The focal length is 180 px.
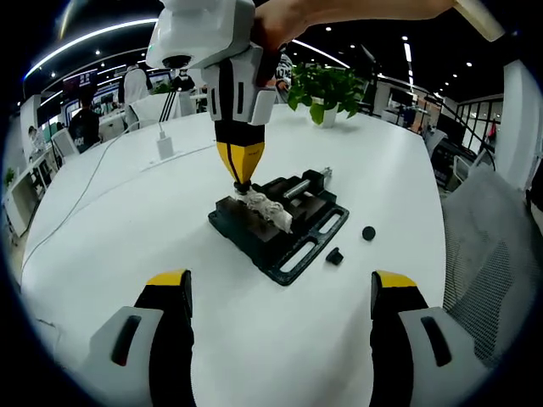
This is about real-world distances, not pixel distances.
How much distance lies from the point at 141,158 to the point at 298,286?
49.8cm

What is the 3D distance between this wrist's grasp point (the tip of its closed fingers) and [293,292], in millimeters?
50

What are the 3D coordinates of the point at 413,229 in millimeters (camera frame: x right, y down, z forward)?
(223, 53, 231)

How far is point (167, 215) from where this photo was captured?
22.1 cm

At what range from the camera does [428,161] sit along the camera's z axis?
58.2 cm

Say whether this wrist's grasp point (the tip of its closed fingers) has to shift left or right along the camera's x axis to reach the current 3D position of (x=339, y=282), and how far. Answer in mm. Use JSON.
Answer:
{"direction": "right", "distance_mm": 60}

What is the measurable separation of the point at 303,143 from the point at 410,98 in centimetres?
492.0

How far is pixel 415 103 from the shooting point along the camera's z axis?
3448mm

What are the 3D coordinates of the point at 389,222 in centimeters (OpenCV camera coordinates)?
(17.7, 4.0, 24.3)

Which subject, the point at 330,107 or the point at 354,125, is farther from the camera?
the point at 354,125

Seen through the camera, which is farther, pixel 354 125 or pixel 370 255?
pixel 354 125

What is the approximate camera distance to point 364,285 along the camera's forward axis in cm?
15.8

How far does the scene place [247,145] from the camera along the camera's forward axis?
0.476 feet

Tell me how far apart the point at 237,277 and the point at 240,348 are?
72 millimetres

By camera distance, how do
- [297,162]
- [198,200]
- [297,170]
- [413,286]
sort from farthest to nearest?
[297,162], [297,170], [198,200], [413,286]

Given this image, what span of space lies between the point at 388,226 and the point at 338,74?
0.655 metres

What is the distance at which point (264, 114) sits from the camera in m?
0.131

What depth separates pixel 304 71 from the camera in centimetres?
61.6

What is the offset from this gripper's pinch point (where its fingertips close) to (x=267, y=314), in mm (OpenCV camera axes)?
(-13, 44, 18)

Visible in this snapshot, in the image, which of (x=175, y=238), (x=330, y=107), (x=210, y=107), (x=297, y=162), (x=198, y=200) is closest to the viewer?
(x=210, y=107)

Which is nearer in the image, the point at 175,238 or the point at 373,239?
the point at 175,238

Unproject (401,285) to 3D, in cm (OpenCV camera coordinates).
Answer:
(7.1, 5.0, 7.6)

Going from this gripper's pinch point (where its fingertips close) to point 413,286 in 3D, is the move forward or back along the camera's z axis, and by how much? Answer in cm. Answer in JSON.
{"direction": "back", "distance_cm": 4.4}

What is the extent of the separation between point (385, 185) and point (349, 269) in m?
0.251

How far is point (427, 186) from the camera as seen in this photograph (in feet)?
1.206

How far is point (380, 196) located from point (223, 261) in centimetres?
29.2

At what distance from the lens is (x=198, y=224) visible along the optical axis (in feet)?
0.708
